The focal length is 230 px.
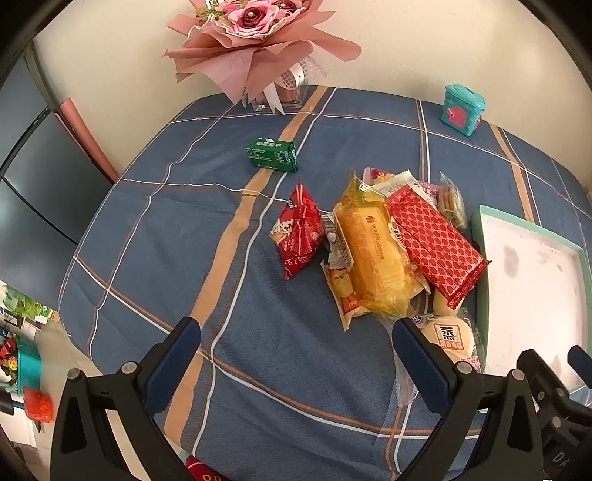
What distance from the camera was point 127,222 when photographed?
0.330 m

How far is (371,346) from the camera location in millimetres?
191

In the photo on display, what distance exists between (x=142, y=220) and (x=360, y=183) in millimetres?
348

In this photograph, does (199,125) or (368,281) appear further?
(199,125)

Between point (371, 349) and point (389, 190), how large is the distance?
0.163 meters

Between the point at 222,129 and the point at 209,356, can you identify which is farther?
the point at 222,129

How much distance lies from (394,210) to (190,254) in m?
0.245

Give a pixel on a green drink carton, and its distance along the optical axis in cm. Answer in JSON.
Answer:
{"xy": [271, 154], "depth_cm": 28.9}

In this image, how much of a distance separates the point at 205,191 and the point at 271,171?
10.6 centimetres

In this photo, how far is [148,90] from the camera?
537 mm

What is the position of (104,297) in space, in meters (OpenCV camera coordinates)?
(-0.308, 0.070, 0.266)

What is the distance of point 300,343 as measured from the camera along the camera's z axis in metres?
0.204

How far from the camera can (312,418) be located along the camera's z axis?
0.547 feet

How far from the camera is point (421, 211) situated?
194 millimetres

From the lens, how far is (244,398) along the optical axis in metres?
0.182

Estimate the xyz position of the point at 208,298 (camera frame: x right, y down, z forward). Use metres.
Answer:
(-0.097, 0.050, 0.240)

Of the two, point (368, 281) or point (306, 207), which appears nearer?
point (368, 281)

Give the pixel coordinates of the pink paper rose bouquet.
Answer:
[251, 40]

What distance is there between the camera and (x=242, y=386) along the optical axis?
0.619 ft
